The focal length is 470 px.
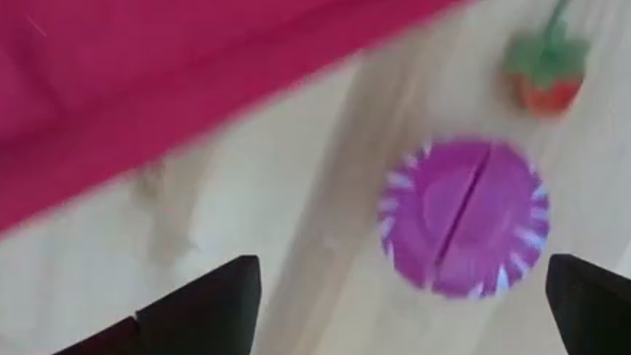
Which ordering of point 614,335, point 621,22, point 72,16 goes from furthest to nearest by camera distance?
point 621,22
point 72,16
point 614,335

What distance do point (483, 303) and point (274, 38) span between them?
13.5 cm

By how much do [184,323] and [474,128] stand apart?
0.13 metres

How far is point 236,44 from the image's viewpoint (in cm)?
15.2

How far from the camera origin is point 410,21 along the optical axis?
156 mm

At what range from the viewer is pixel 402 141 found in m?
0.17

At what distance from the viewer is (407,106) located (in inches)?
6.57

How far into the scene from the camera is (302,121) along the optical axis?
16.4 cm

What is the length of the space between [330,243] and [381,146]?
41mm

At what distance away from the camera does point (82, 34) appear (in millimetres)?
146

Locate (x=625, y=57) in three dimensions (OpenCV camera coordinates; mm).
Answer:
(119, -47, 171)

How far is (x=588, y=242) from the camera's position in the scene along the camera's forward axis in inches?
7.56

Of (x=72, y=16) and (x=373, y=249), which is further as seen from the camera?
(x=373, y=249)

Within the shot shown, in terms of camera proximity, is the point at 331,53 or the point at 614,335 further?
the point at 331,53

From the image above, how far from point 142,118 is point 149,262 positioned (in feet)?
0.17

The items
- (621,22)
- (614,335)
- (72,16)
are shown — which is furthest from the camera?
(621,22)

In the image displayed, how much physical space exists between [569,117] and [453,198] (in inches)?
2.91

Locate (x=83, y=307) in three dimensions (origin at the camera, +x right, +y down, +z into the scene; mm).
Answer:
(-82, 46, 174)

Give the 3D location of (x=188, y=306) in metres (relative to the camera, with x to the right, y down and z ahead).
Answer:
(-0.021, 0.021, 0.080)

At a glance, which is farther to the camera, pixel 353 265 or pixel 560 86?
pixel 353 265

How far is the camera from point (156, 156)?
0.16 m

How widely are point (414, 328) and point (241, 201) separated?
9.0 centimetres

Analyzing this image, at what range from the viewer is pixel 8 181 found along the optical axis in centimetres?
15.4
